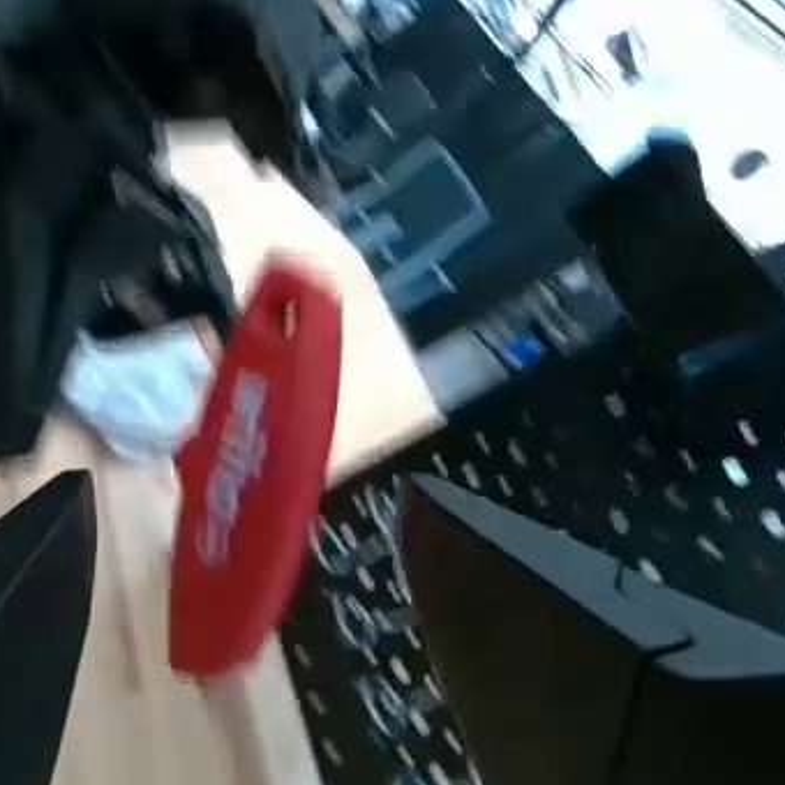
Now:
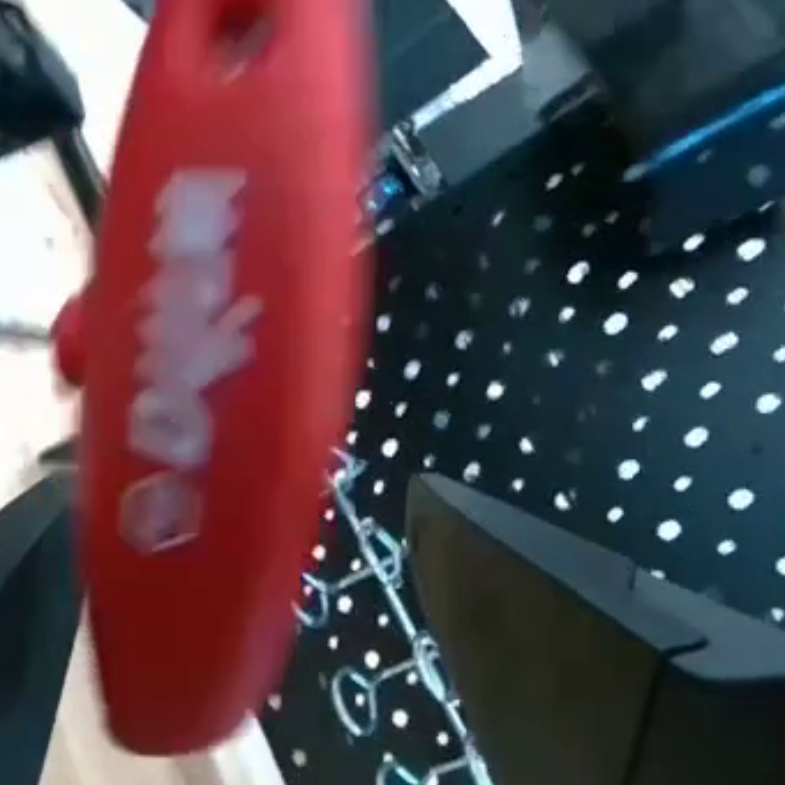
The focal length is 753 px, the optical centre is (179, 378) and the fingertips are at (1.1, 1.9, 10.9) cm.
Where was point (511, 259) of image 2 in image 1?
[584, 430]
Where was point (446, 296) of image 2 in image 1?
[525, 454]
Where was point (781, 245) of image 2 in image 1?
out of view
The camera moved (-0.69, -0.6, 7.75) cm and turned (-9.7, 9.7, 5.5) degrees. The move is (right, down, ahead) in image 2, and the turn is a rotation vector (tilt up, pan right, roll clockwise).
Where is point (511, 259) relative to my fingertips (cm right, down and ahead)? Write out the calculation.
Match in image 1: (584, 430)
Lens distortion: small
With the camera's turn undone = (584, 430) rotated by (9.7, -9.7, -5.5) degrees = (431, 272)
Shift in x = 431 - 511 = -80 px
Pixels from centre = 431 - 179 = 252 px
Depth = (focal length × move right - pixels from centre × move ahead) / shift = (753 × (-0.69) - 252 × 7.75) / (-80) = (-519.57 - 1953) / (-80) = -2472.57 / (-80) = 30.9 cm
Right of the camera = (x - centre x) × depth / focal length = (511 - 179) × 30.9 / 753 = 13.6 cm
Down from the camera = (y - centre y) × depth / focal length = (259 - 378) × 30.9 / 753 = -4.9 cm
From the fingertips = (right, down, depth) - fingertips = (13.6, -4.9, 30.9) - (1.1, 1.9, 10.9) = (12.5, -6.8, 20.0) cm
Would the fingertips close on that exact spot? no
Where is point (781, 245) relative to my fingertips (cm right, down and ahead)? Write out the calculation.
Match in image 1: out of view, so can't triangulate
Depth by eye ≈ 26.5 cm
Right of the camera ≈ 21.5 cm
Down from the camera ≈ -4.8 cm
From the fingertips = (right, down, depth) - fingertips = (21.5, -4.8, 26.5) - (1.1, 1.9, 10.9) = (20.4, -6.7, 15.6) cm
Would the fingertips close on that exact spot? no
